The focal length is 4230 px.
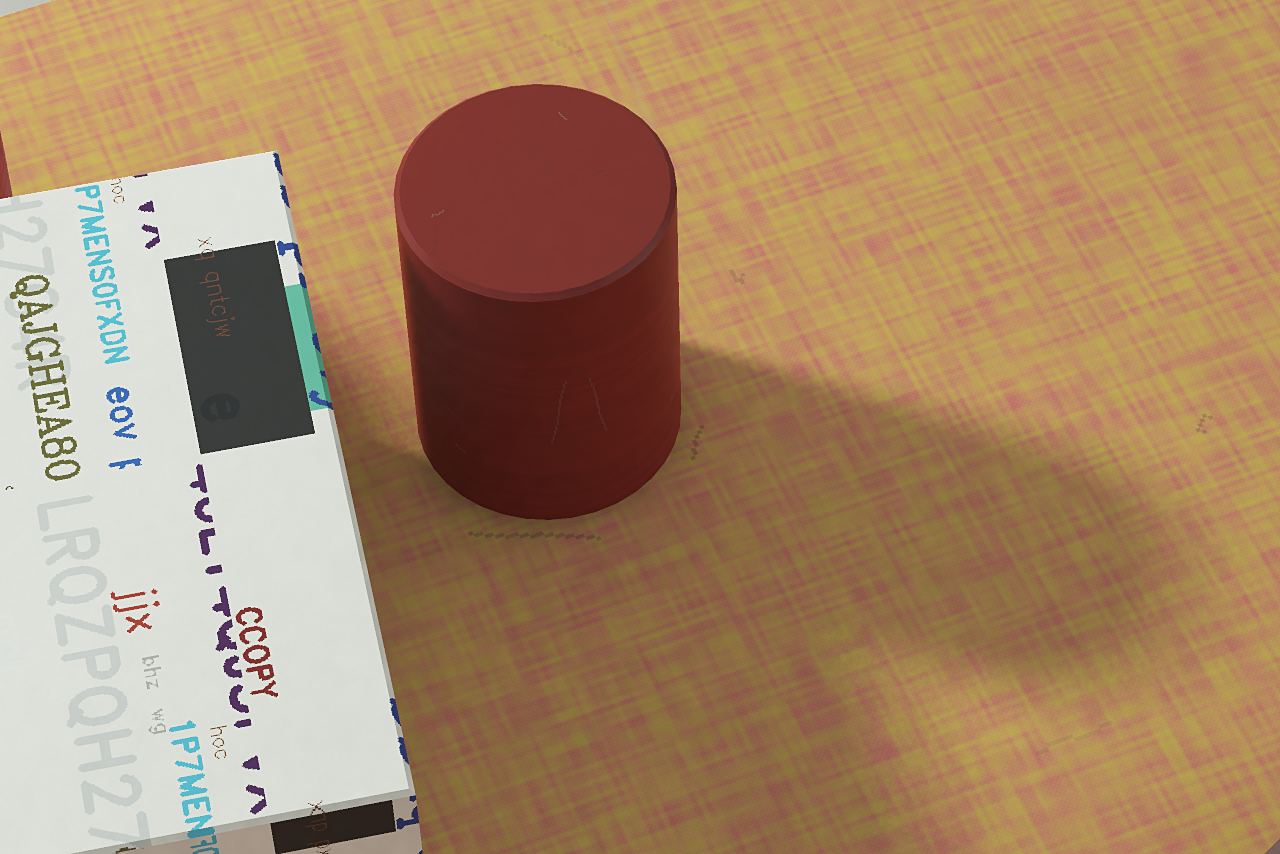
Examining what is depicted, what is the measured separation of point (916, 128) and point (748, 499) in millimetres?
88

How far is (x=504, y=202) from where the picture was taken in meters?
0.675

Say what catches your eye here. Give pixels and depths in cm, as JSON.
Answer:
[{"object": "cylinder", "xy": [541, 299], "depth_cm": 66.4}]

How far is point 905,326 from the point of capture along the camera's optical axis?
735 millimetres

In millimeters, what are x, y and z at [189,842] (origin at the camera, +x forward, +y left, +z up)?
(594, 63, -58)

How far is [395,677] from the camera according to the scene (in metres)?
0.694

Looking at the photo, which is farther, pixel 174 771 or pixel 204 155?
pixel 204 155

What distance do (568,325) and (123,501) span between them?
82 mm

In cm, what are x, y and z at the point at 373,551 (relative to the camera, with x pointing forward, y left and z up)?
(70.9, 4.5, -2.1)

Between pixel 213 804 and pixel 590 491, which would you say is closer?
pixel 213 804

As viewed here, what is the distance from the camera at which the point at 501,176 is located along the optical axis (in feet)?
2.224

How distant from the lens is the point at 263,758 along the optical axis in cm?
60.0

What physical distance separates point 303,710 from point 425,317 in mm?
97

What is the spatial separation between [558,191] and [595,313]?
0.021m

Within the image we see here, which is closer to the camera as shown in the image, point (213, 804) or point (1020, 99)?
point (213, 804)

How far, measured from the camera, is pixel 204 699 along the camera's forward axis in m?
0.607

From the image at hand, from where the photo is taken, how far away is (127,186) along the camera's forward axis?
664mm

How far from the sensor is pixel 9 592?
0.618 metres
